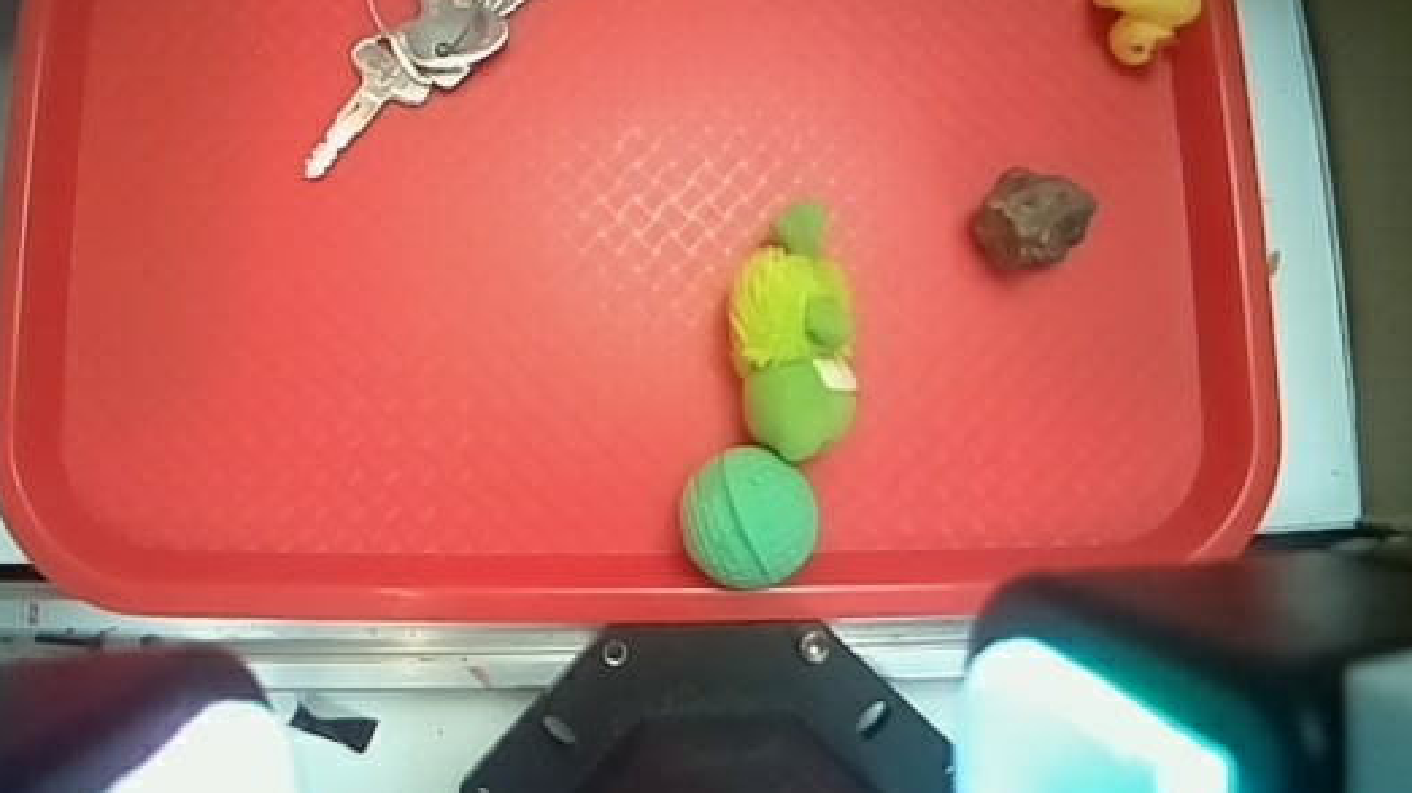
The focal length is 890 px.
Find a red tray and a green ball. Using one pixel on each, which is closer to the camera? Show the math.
Red tray: pixel (117, 173), depth: about 29.2 cm
Green ball: pixel (746, 516), depth: about 25.1 cm
Compare the depths: 25.1 < 29.2
Closer: green ball
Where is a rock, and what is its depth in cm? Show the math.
Location: (1035, 219)
Edges: (998, 272), (1062, 175)
Span in pixels = sqrt((1062 - 998)^2 + (272 - 175)^2) = 116 px
Real span: about 3.6 cm
Distance from the camera = focal length * real span / span in pixels = 890 * 3.6 / 116 = 27.6 cm
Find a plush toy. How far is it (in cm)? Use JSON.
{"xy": [792, 338], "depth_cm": 25.5}
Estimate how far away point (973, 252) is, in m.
0.295
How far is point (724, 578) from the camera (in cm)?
25.7
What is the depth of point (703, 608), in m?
0.270
